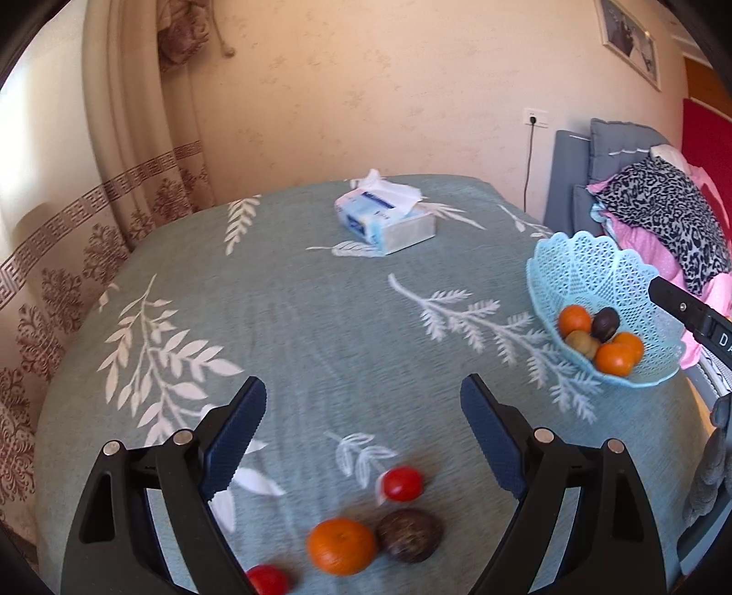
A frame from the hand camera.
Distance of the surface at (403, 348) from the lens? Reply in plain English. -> The z-distance from the camera to the surface at (403, 348) is 25.2 centimetres.
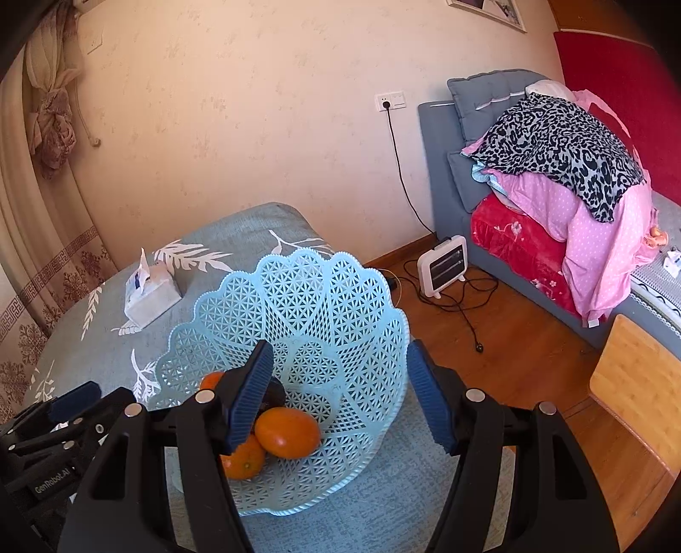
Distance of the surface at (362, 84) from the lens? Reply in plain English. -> The z-distance from the camera to the surface at (362, 84) is 100.4 centimetres.
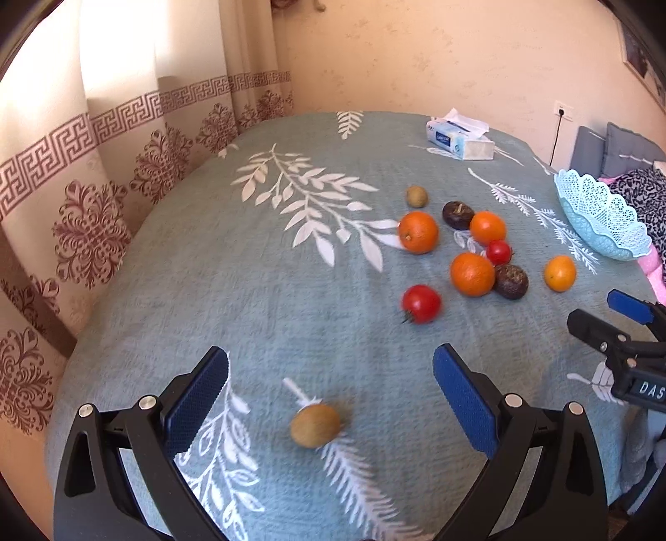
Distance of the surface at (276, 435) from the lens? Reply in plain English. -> The z-distance from the camera to the surface at (276, 435) is 12.7 centimetres.
